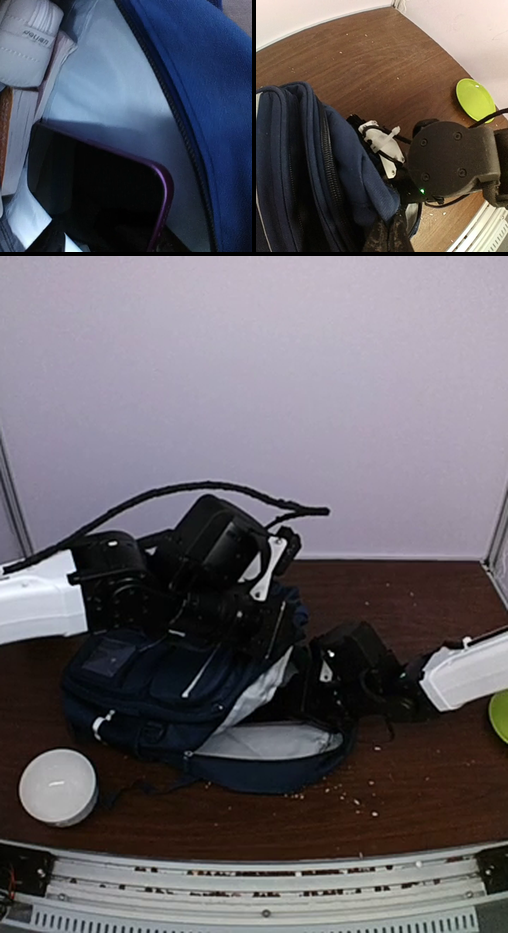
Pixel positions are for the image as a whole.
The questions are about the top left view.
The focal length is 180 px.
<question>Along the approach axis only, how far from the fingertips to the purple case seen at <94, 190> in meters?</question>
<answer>0.018 metres</answer>
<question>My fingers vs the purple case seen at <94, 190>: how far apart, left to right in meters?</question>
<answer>left by 0.007 metres</answer>
